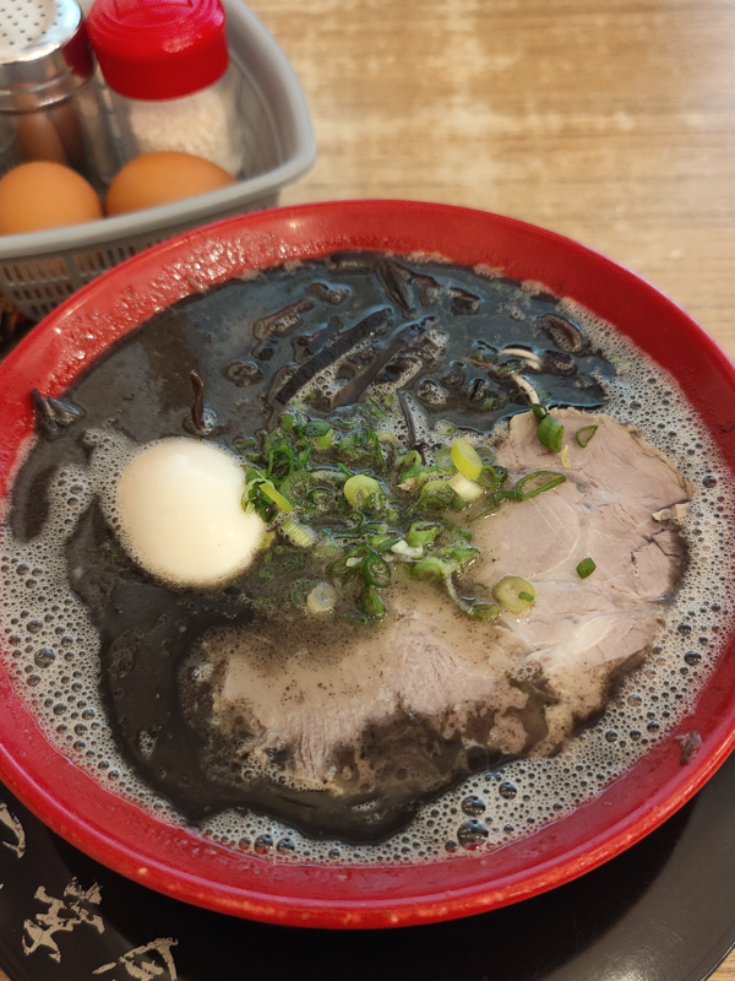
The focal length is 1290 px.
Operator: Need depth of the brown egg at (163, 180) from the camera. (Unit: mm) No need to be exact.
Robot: 558
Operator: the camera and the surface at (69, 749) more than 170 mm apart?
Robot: Yes
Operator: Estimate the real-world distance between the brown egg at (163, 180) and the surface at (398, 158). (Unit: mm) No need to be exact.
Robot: 149
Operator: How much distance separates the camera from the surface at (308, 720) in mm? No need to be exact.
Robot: 422
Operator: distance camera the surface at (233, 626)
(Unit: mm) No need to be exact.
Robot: 441
